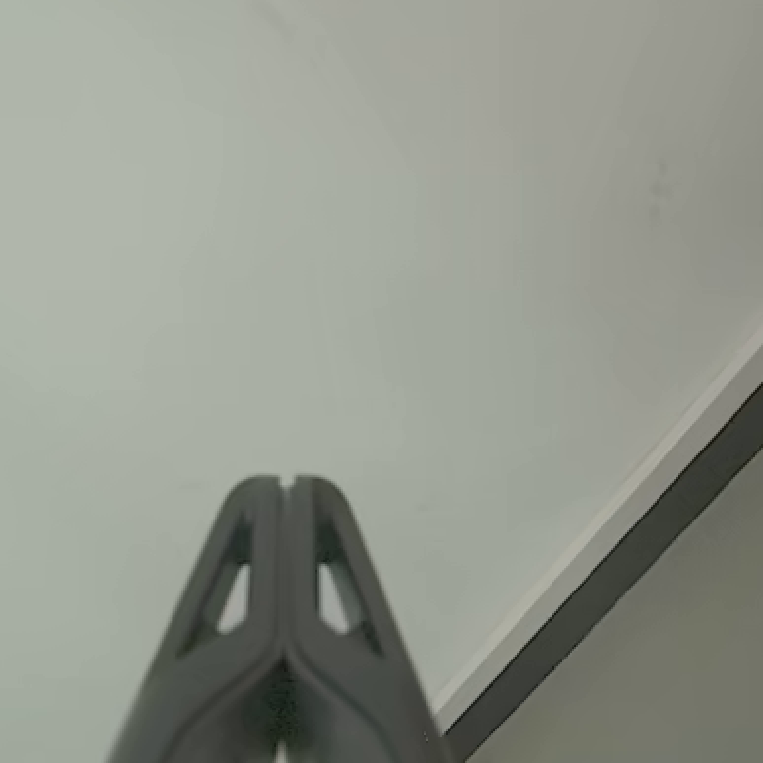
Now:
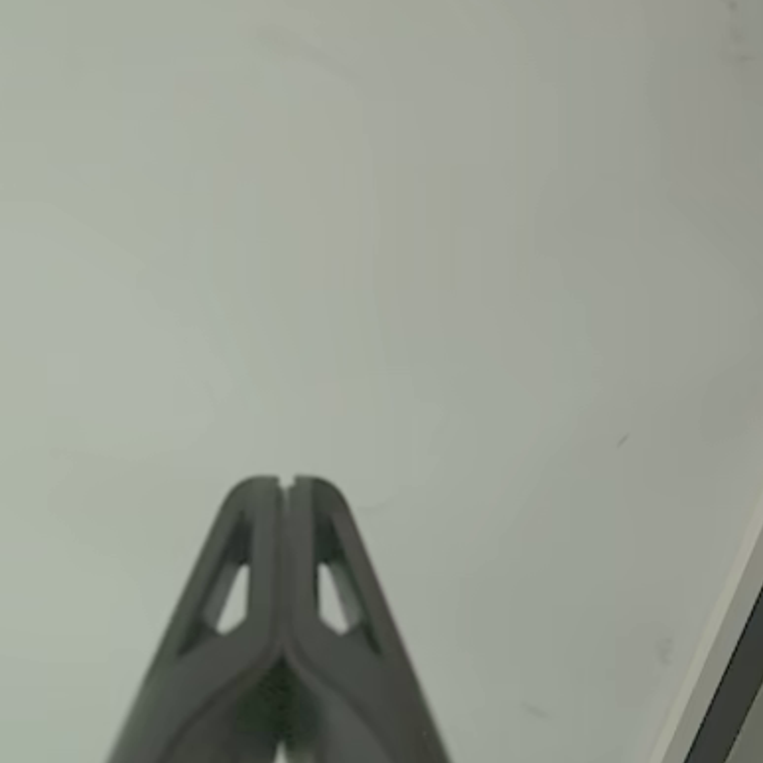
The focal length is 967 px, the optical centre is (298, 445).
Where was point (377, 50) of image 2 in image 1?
[358, 62]
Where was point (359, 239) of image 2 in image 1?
[275, 227]
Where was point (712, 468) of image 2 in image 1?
[500, 553]
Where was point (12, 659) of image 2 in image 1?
out of view
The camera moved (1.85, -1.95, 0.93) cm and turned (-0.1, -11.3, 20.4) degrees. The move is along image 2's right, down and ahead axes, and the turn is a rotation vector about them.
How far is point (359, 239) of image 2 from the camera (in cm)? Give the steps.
In image 1: (275, 227)
Lens distortion: small
Without the rotation = (275, 227) rotated by (0.1, 11.3, -20.4) degrees = (387, 212)
Disparity in x = 387 − 359 = 28 px
Pixels from centre = 387 − 298 = 89 px
Depth = (focal length × move right − pixels from centre × move ahead) ÷ disparity = (967 × 1.85 − 89 × 0.93) ÷ 28 = (1788.95 − 82.77) ÷ 28 = 1706.18 ÷ 28 = 60.9 cm
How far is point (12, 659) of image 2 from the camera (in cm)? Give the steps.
In image 1: out of view, so can't triangulate
Depth ≈ 78.4 cm
